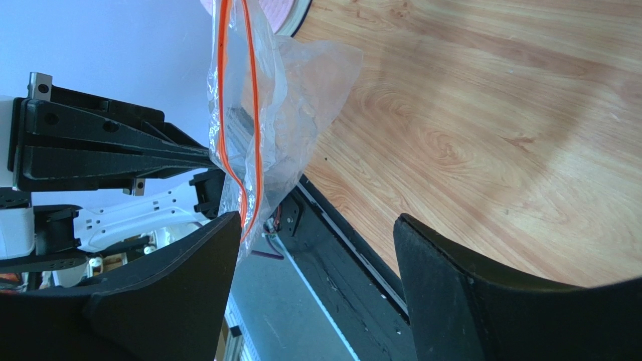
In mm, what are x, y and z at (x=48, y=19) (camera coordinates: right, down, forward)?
(-474, -282, 566)

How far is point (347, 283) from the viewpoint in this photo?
1.546ft

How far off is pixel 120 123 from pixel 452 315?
240 mm

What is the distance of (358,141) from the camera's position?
433 millimetres

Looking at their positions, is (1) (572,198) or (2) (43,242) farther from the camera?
(2) (43,242)

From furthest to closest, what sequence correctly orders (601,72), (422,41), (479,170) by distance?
1. (422,41)
2. (479,170)
3. (601,72)

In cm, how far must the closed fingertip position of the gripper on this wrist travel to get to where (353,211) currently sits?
30.9

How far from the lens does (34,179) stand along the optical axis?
20.7cm

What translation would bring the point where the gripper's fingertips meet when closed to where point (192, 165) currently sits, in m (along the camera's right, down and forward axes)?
(-0.094, -0.028, 0.096)

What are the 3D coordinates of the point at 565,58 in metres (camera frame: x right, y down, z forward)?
(0.185, -0.090, 0.238)

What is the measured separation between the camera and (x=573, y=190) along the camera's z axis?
0.787 feet

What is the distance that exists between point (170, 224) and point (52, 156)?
0.340m

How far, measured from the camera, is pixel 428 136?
342 millimetres

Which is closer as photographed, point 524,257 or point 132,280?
point 132,280

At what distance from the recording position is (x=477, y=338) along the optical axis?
6.7 cm

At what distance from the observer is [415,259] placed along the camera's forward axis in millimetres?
109

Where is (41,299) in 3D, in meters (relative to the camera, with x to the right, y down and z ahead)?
(-0.039, 0.017, 0.045)

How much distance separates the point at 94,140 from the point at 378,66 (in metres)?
0.306

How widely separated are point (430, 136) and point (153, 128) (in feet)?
0.867

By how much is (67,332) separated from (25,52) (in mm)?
760

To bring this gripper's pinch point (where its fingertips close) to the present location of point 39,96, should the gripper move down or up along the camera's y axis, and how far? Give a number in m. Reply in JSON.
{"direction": "up", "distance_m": 0.072}

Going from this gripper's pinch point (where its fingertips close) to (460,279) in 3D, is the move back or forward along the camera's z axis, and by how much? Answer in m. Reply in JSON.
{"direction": "back", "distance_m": 0.075}

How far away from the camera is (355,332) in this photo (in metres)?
0.461

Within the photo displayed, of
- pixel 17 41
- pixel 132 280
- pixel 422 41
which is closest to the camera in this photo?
pixel 132 280

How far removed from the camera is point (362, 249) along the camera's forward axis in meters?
0.449

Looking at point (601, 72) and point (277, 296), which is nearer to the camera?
point (601, 72)

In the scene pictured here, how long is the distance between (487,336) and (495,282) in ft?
0.035
